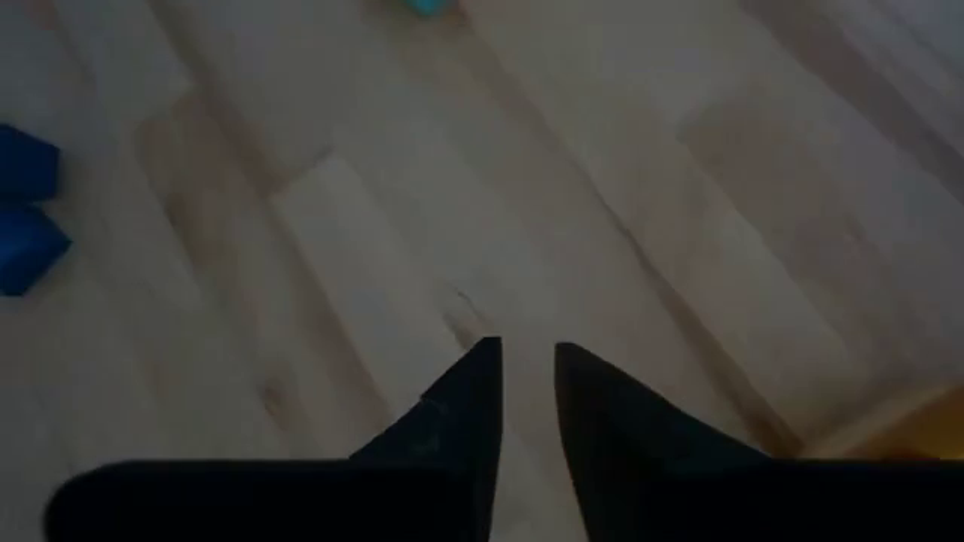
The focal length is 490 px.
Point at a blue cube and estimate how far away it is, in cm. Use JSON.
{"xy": [35, 243], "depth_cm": 23.9}
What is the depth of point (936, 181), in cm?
21.3
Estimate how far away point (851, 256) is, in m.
0.212
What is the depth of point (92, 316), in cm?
24.5
